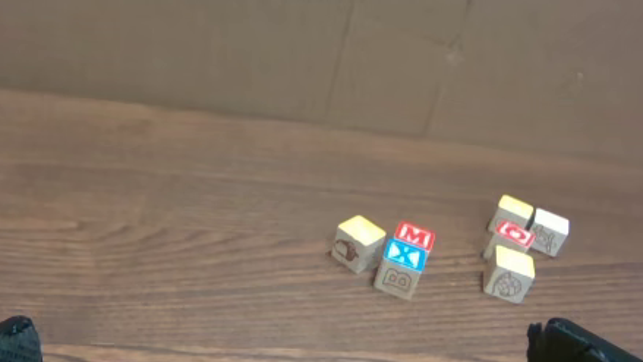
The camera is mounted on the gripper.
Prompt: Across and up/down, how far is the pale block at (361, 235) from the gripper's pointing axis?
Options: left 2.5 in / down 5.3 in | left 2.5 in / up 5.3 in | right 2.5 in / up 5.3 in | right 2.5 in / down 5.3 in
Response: right 2.5 in / down 5.3 in

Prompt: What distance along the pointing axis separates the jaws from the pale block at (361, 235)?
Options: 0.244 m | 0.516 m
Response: 0.244 m

